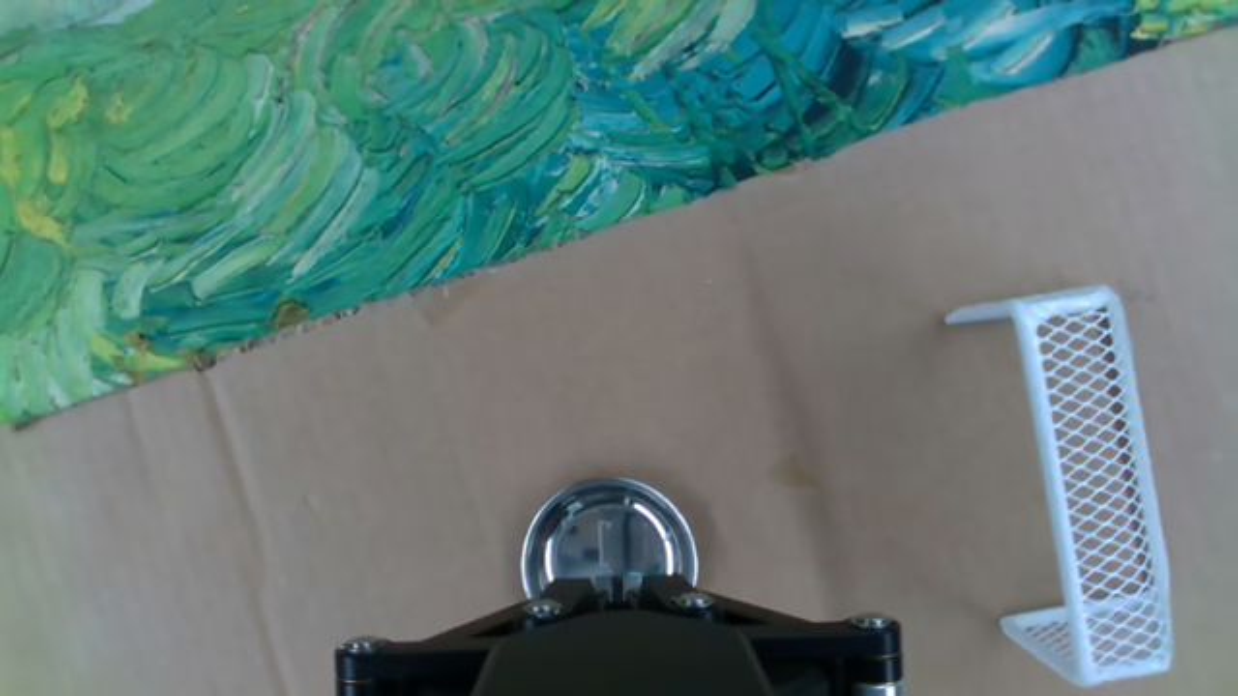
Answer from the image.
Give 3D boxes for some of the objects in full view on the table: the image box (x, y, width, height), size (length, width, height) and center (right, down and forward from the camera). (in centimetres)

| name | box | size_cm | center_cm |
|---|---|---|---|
| white metal mesh shelf | [946, 286, 226, 400] | [11.9, 7.7, 6.9] | [14.7, 4.3, 27.8] |

